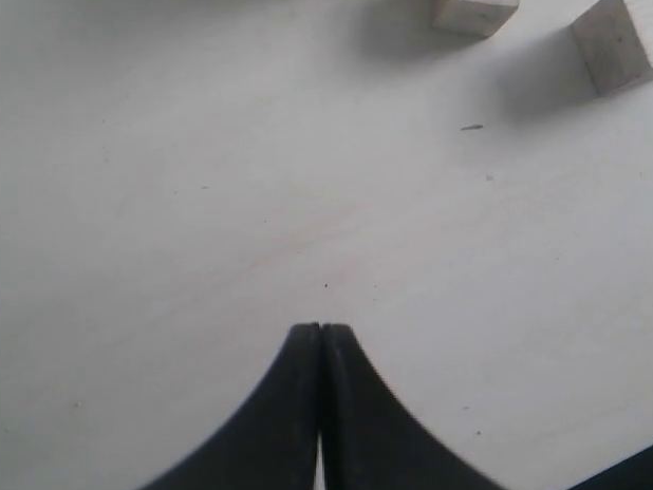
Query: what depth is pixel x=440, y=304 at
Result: 31.1 cm
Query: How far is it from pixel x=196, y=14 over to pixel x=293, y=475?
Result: 30.3 cm
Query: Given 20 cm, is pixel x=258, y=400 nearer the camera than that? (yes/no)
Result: yes
